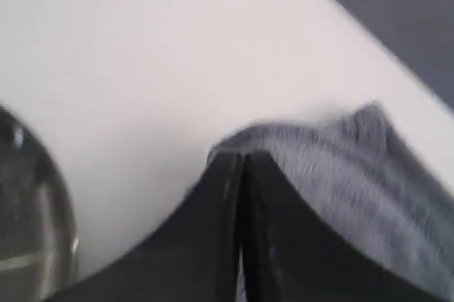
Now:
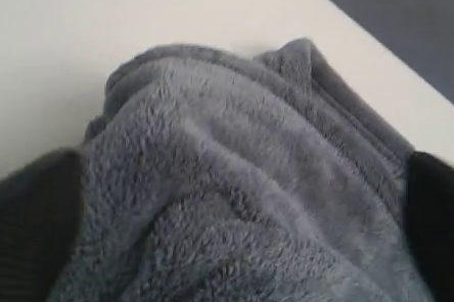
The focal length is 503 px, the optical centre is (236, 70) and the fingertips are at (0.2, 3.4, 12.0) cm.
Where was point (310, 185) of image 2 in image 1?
[400, 268]
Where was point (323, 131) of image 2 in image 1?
[410, 212]
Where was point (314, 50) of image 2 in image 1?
[385, 119]
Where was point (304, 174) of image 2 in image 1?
[395, 258]
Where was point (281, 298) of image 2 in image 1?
out of view
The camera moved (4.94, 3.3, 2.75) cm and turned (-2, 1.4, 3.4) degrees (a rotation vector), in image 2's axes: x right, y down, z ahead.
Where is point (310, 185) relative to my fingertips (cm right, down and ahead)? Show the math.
In image 1: (400, 268)
Lens distortion: small
With the camera's turn undone = (400, 268) rotated by (2, -1.4, -3.4) degrees = (395, 237)
Disparity in x = 395 - 310 = 85 px
Pixels from centre = 395 - 236 = 159 px
Depth = (focal length * move right - pixels from centre * move ahead) / disparity = (503 * 4.94 - 159 * 2.75) / 85 = (2484.82 - 437.25) / 85 = 2047.57 / 85 = 24.1 cm
Right of the camera = (x - centre x) * depth / focal length = (310 - 236) * 24.1 / 503 = 3.5 cm
Down from the camera = (y - centre y) * depth / focal length = (185 - 70) * 24.1 / 503 = 5.5 cm
Offset = (right, down, depth) - fingertips = (3.5, 5.5, 24.1) - (0.2, 3.4, 12.0) = (3.3, 2.1, 12.1) cm
Would the fingertips close on that exact spot? no
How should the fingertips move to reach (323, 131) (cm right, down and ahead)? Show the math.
In image 1: (410, 212)
Lens distortion: small
With the camera's turn undone = (410, 212) rotated by (2, -1.4, -3.4) degrees = (402, 182)
Disparity in x = 402 - 323 = 79 px
Pixels from centre = 402 - 236 = 166 px
Depth = (focal length * move right - pixels from centre * move ahead) / disparity = (503 * 4.94 - 166 * 2.75) / 79 = (2484.82 - 456.5) / 79 = 2028.32 / 79 = 25.7 cm
Right of the camera = (x - centre x) * depth / focal length = (323 - 236) * 25.7 / 503 = 4.4 cm
Down from the camera = (y - centre y) * depth / focal length = (131 - 70) * 25.7 / 503 = 3.1 cm
Offset = (right, down, depth) - fingertips = (4.4, 3.1, 25.7) - (0.2, 3.4, 12.0) = (4.2, -0.3, 13.7) cm
Would the fingertips close on that exact spot? no
